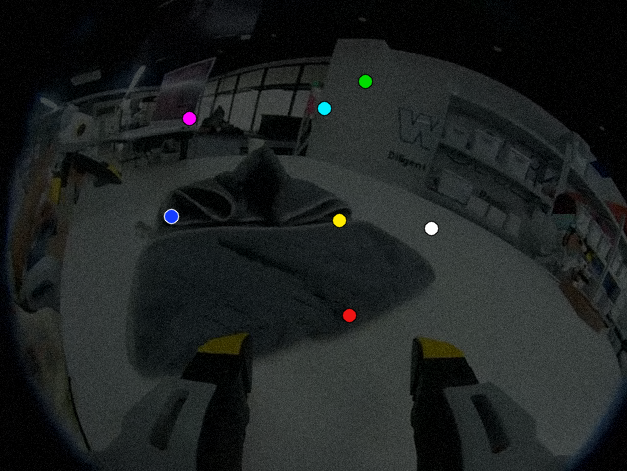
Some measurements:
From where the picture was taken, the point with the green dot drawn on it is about 208 cm away.
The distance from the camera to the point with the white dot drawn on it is 50 cm.
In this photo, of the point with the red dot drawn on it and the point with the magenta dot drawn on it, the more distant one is the point with the magenta dot drawn on it.
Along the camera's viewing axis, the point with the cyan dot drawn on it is 239 cm out.
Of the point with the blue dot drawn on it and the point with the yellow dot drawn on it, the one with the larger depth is the point with the yellow dot drawn on it.
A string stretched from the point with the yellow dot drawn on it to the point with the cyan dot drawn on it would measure 272 cm.
